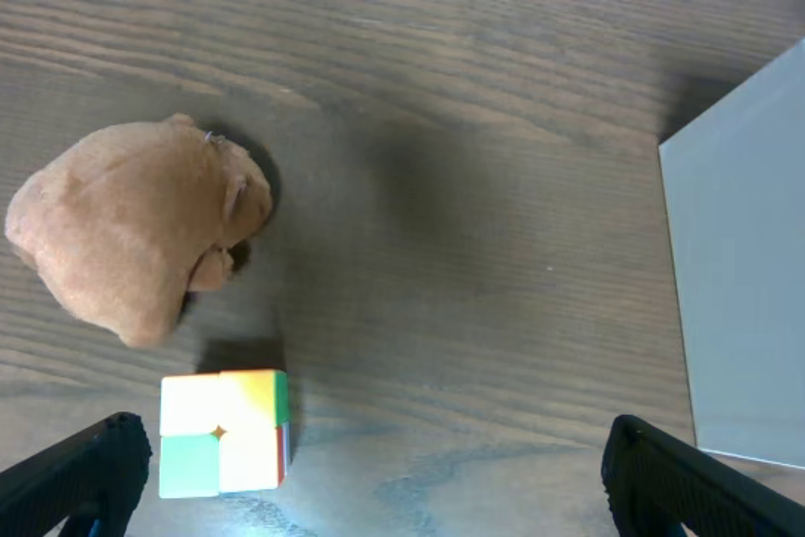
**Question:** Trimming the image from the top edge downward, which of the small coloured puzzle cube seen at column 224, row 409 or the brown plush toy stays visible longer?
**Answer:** the small coloured puzzle cube

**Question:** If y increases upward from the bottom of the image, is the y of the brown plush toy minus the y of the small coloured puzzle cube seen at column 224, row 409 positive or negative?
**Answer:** positive

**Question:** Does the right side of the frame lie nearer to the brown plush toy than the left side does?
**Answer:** no

